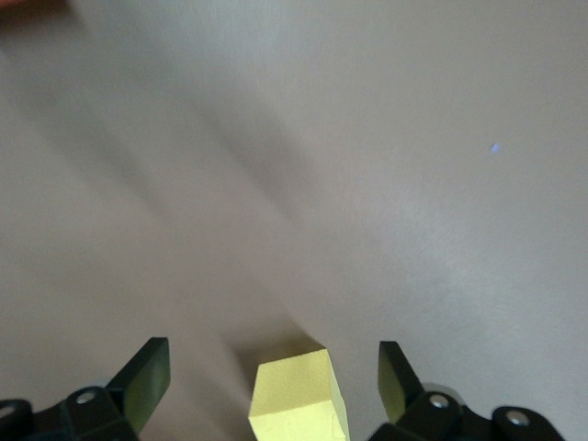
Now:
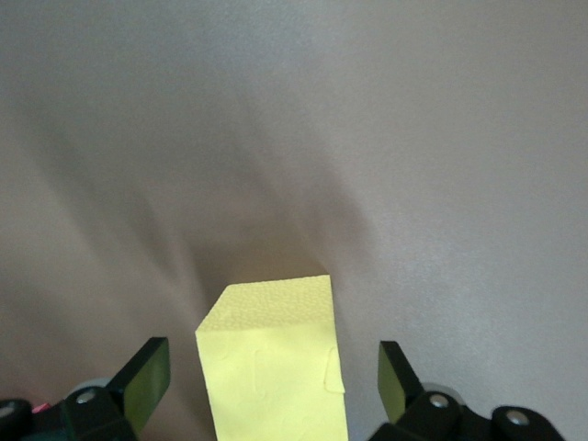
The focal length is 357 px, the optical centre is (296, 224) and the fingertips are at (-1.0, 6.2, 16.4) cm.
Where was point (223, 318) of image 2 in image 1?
[263, 402]
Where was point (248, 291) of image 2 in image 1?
[274, 372]
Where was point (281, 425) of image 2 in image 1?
out of view
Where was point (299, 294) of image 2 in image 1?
[309, 372]
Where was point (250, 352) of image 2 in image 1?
[284, 424]
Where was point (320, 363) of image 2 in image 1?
[327, 424]
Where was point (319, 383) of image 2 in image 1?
[329, 435]
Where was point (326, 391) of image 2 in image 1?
[334, 439]
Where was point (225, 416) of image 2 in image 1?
out of view
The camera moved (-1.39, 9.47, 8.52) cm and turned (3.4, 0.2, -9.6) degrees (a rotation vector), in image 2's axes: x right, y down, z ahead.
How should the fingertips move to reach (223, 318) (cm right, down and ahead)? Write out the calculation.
Match in image 1: (263, 402)
Lens distortion: small
Without the rotation = (263, 402) rotated by (-3.4, -0.2, 9.6) degrees = (229, 421)
Disparity in y = 421 - 318 = 103 px
Pixels from centre = 421 - 224 = 197 px
Depth = (focal length × move down - pixels from centre × move ahead) / disparity = (357 × 9.47 - 197 × 8.52) / 103 = (3380.79 - 1678.44) / 103 = 1702.35 / 103 = 16.5 cm
Right of the camera = (x - centre x) × depth / focal length = (223 - 296) × 16.5 / 357 = -3.4 cm
Down from the camera = (y - centre y) × depth / focal length = (318 - 224) × 16.5 / 357 = 4.3 cm
From the fingertips = (right, down, depth) - fingertips = (-3.4, 4.3, 16.5) - (-1.0, 6.2, 16.4) = (-2.4, -1.9, 0.1) cm
If I closed now, would that point be between the fingertips? no
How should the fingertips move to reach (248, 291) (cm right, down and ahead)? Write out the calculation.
Match in image 1: (274, 372)
Lens distortion: small
Without the rotation = (274, 372) rotated by (-3.4, -0.2, 9.6) degrees = (245, 391)
Disparity in y = 391 - 291 = 100 px
Pixels from centre = 391 - 224 = 167 px
Depth = (focal length × move down - pixels from centre × move ahead) / disparity = (357 × 9.47 - 167 × 8.52) / 100 = (3380.79 - 1422.84) / 100 = 1957.95 / 100 = 19.6 cm
Right of the camera = (x - centre x) × depth / focal length = (248 - 296) × 19.6 / 357 = -2.6 cm
Down from the camera = (y - centre y) × depth / focal length = (291 - 224) × 19.6 / 357 = 3.7 cm
From the fingertips = (right, down, depth) - fingertips = (-2.6, 3.7, 19.6) - (-1.0, 6.2, 16.4) = (-1.6, -2.5, 3.2) cm
If I closed now, would that point be between the fingertips? no
